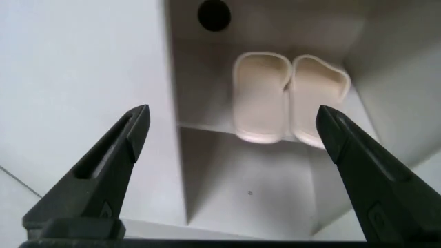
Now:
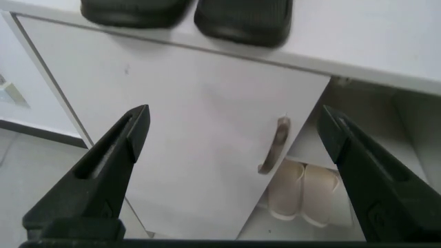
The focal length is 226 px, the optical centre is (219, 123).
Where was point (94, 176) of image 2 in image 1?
on the gripper
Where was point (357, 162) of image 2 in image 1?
on the gripper
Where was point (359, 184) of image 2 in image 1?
on the gripper
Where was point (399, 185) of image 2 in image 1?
on the gripper
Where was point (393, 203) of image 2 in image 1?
on the gripper
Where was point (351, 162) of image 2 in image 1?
on the gripper
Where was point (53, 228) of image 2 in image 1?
on the gripper
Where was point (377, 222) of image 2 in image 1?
on the gripper
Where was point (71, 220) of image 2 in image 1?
on the gripper
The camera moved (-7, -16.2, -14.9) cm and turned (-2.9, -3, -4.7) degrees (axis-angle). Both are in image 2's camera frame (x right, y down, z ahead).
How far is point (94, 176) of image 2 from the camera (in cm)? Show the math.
In image 1: it moves with the camera, so can't triangulate
Depth by eye ≈ 7.7 cm
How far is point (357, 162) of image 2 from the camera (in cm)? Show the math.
In image 1: it moves with the camera, so can't triangulate
Depth by eye ≈ 8.8 cm
